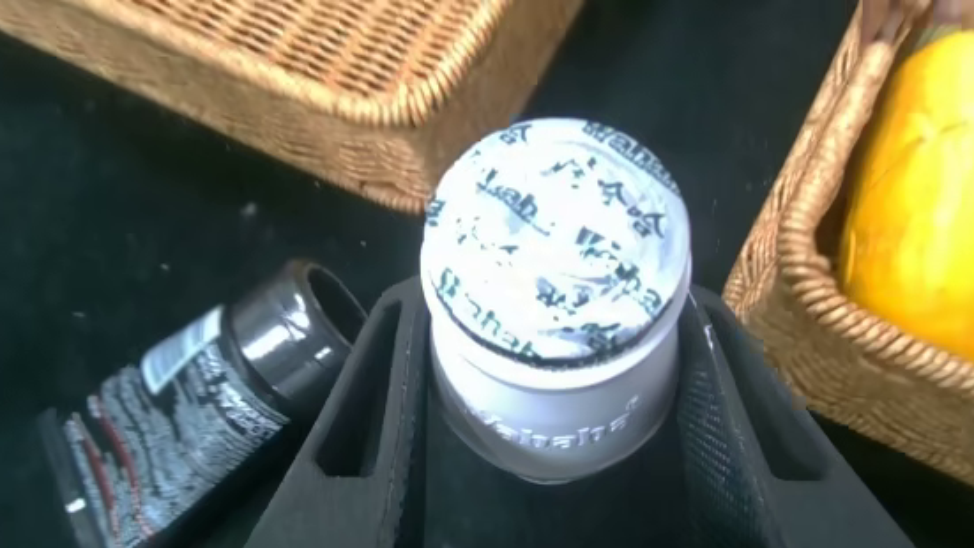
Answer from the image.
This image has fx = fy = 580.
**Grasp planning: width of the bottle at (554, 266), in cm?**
3.9

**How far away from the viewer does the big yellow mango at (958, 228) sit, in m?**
0.161

